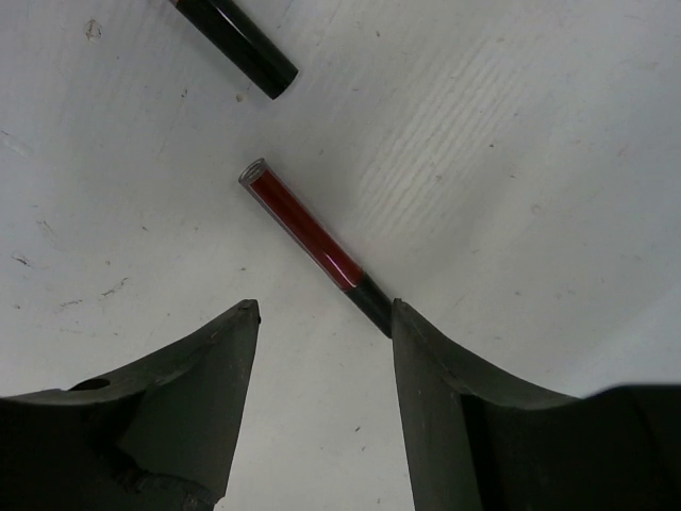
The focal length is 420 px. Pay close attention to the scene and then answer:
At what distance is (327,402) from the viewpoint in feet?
0.784

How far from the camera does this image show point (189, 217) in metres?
0.168

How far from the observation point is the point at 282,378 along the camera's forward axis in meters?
0.224

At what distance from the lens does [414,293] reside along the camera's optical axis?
0.201 metres

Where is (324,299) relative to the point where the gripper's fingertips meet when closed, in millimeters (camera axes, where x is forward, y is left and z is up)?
(48, 2, -1)

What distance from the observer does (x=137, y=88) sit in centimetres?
14.0

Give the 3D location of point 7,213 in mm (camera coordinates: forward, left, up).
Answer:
(159, 129, 19)

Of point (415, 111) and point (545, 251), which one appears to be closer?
point (415, 111)

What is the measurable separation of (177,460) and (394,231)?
0.128 meters

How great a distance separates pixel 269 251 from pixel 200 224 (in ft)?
0.100

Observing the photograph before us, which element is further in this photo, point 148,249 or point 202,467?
point 148,249

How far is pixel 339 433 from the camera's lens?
257 mm

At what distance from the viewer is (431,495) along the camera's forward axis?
84 mm

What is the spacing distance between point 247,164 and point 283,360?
0.106 metres

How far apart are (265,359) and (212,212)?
86mm

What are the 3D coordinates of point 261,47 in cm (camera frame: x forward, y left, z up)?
(12.9, 2.5, 6.7)

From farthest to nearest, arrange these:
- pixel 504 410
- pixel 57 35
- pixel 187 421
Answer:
pixel 57 35
pixel 187 421
pixel 504 410

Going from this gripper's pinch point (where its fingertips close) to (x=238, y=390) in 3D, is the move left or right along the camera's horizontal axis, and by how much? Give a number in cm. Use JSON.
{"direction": "left", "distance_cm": 2.3}

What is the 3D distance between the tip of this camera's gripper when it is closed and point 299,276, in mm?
42

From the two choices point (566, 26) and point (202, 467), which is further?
point (566, 26)

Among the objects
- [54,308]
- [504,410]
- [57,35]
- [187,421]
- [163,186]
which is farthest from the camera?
[54,308]

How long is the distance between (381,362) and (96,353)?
0.144m

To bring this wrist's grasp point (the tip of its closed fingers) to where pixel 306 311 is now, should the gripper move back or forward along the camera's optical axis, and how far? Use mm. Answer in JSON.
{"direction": "forward", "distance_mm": 51}

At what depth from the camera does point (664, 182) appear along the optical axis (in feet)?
0.593

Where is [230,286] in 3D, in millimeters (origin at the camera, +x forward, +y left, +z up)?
(188, 50, -11)

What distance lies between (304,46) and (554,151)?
10.7 cm

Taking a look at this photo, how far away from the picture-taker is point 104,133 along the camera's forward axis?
147 millimetres
